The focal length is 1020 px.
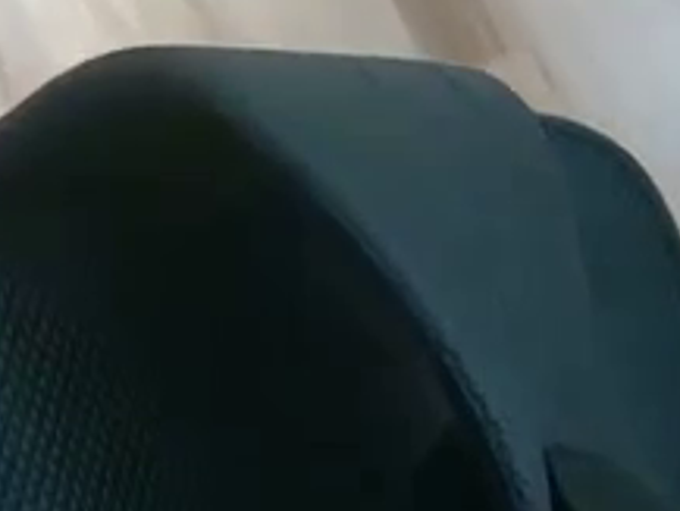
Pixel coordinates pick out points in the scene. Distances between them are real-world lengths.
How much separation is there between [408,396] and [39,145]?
57 millimetres

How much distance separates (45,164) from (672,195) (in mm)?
204

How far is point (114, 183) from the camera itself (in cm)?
13.3

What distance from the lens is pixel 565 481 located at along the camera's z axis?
0.284 feet

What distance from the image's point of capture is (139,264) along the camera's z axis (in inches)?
5.27

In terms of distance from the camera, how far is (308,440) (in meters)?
0.129

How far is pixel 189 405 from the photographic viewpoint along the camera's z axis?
0.132 metres

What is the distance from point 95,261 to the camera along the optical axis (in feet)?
0.439

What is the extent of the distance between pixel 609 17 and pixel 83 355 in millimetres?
215

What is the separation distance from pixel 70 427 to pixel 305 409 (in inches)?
1.15

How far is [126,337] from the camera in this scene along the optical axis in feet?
0.436

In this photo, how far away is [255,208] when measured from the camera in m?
0.129

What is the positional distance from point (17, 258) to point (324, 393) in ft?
0.139

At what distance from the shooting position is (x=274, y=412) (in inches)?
5.15

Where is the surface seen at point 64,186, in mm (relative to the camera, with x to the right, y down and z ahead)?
(-35, -9, 134)

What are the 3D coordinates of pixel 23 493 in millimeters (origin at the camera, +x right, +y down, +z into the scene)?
(-38, 29, 124)

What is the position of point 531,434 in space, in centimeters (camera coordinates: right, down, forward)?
(1.8, 1.7, 9.6)
